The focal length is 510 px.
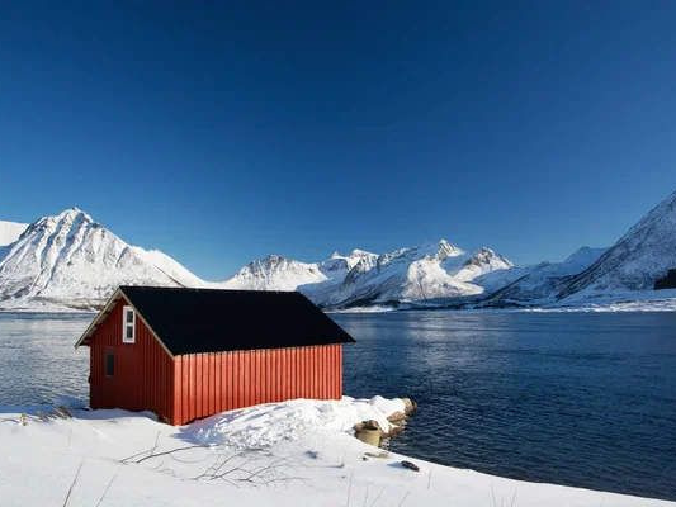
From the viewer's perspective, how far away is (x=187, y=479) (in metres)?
11.6

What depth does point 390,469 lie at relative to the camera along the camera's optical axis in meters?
15.6

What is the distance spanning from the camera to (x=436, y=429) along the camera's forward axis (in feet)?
86.8

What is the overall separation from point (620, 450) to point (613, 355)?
3788 centimetres

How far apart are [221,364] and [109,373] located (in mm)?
6563

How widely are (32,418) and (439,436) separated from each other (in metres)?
17.6

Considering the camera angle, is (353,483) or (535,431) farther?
(535,431)

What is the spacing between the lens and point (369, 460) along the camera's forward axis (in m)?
16.7

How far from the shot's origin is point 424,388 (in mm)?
38335

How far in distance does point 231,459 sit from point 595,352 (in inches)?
2132

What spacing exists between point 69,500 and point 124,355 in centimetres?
1656

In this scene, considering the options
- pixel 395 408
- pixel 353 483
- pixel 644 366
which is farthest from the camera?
pixel 644 366

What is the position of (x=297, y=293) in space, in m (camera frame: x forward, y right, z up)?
(29.23, -2.32, -2.30)

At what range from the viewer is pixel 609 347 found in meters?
63.0

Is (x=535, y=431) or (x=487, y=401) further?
(x=487, y=401)

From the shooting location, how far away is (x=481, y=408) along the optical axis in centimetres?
3074

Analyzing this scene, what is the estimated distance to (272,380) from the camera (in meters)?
24.5

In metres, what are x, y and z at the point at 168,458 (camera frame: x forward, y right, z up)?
(15.61, -5.16, -6.24)

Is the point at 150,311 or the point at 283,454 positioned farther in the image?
the point at 150,311

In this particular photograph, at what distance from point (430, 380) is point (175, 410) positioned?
84.3 feet

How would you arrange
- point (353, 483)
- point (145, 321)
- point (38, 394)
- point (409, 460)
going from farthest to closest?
point (38, 394) > point (145, 321) > point (409, 460) > point (353, 483)

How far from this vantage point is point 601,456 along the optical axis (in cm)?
2132

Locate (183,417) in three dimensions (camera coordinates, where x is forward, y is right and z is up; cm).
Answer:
(2125, -641, -682)
